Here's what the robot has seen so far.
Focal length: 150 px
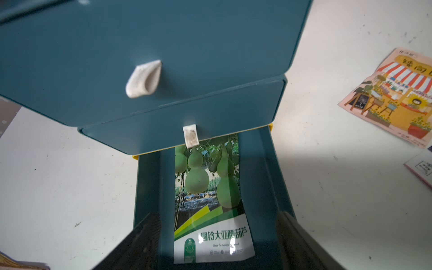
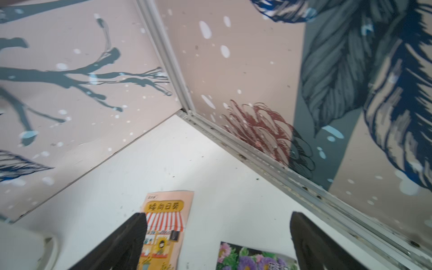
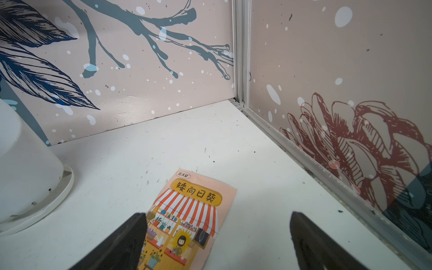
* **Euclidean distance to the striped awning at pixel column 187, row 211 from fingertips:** 13.9 cm.
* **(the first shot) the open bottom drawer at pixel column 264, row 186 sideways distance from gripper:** Right by 7.1 cm.
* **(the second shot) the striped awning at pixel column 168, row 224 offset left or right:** Left by 9.2 cm.
